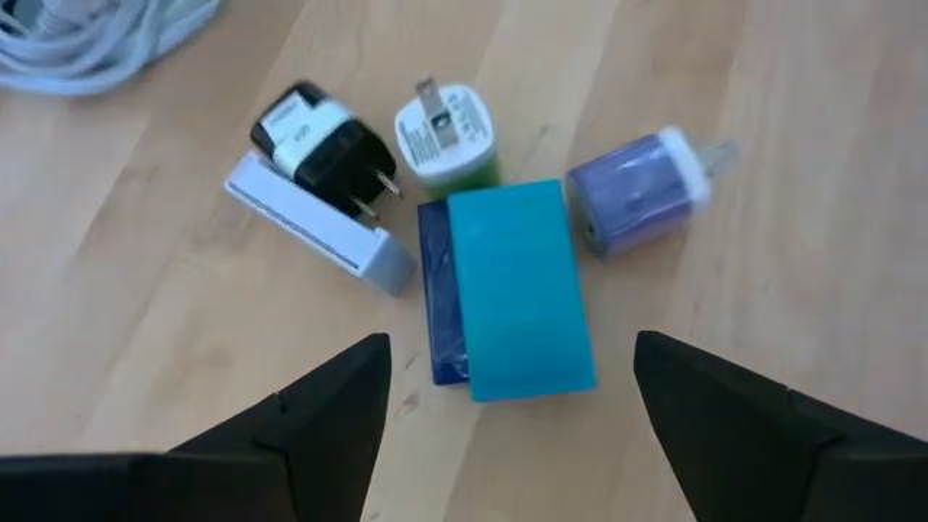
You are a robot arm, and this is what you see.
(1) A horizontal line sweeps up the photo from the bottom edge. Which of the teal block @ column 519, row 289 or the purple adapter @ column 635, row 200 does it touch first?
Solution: The teal block
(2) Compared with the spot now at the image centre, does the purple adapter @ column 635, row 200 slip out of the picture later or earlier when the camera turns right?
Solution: Later
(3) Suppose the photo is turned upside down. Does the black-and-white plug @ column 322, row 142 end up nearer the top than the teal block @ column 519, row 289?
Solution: No
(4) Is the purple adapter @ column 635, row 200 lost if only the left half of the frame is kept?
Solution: Yes
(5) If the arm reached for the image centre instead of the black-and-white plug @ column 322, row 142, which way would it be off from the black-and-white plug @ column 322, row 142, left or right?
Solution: Right
